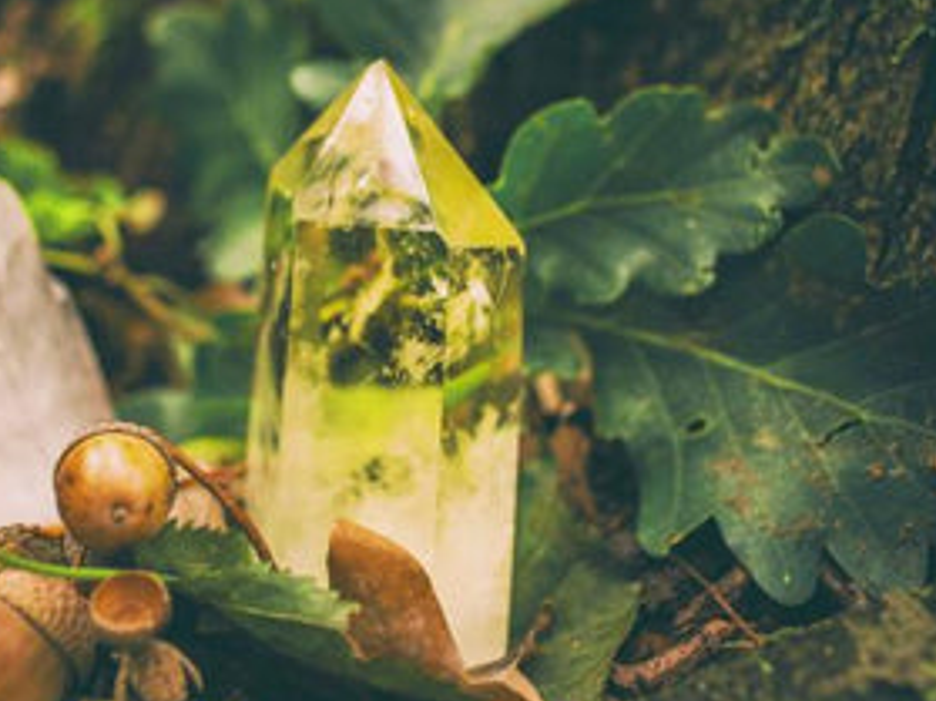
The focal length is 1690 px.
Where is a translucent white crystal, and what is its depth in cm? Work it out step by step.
Location: (390, 357)
Endpoints: (364, 75), (464, 659)
Apparent span = √((464 - 364)² + (659 - 75)²) = 592 px
Real span ≈ 6.7 cm
Depth = focal length · real span / apparent span = 1690 · 6.7 / 592 = 19.1 cm
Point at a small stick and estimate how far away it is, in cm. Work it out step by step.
Location: (202, 484)
Endpoints: (102, 424), (273, 551)
Apparent span = √((273 - 102)² + (551 - 424)²) = 213 px
Real span ≈ 2.4 cm
Depth = focal length · real span / apparent span = 1690 · 2.4 / 213 = 19.0 cm
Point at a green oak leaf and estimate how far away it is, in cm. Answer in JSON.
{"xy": [813, 417], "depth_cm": 20.3}
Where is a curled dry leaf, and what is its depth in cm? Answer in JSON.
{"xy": [414, 622], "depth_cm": 18.1}
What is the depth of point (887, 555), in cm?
19.3
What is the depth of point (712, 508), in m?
0.20
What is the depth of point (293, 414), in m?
0.20
